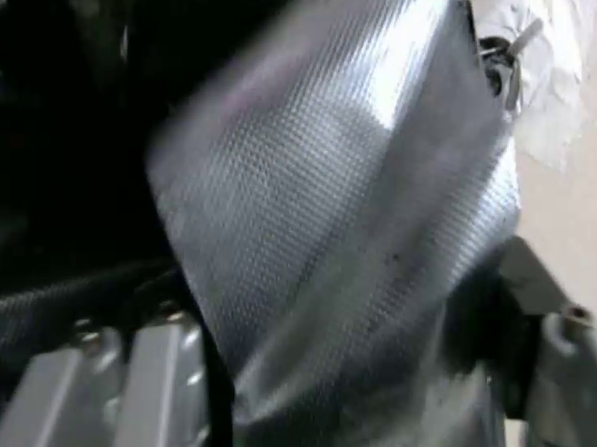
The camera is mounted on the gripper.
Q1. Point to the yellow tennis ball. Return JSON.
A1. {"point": null}

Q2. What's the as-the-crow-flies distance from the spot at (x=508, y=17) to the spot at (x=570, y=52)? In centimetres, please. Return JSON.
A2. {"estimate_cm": 4.8}

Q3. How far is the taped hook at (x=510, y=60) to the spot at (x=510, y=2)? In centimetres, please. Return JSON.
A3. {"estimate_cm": 3.1}

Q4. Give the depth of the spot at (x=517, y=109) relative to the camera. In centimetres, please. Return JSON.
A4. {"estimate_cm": 25.9}

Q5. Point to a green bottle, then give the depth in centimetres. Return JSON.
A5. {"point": null, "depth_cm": null}

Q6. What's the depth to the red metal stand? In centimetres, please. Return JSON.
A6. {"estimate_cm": null}

